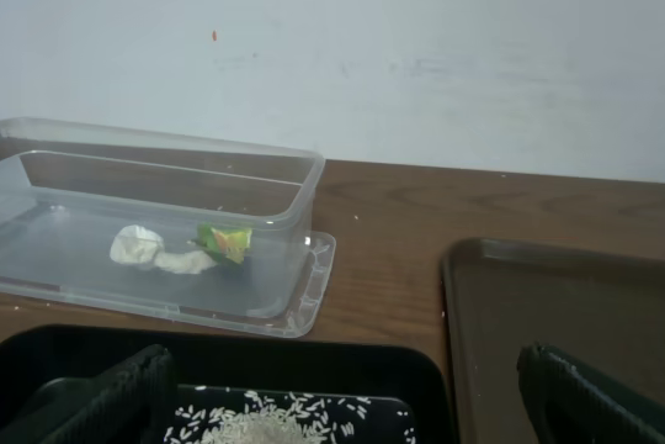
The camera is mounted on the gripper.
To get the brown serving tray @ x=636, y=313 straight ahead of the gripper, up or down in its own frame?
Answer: You'd move down.
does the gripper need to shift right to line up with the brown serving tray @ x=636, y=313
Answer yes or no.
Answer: yes
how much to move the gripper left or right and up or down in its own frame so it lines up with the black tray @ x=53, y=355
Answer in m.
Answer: Move the gripper 0.191 meters to the left and 0.120 meters down.
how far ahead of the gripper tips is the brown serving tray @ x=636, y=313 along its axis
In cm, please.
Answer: Roughly 21.3 centimeters.
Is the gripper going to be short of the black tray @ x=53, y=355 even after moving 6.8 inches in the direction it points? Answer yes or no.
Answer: no
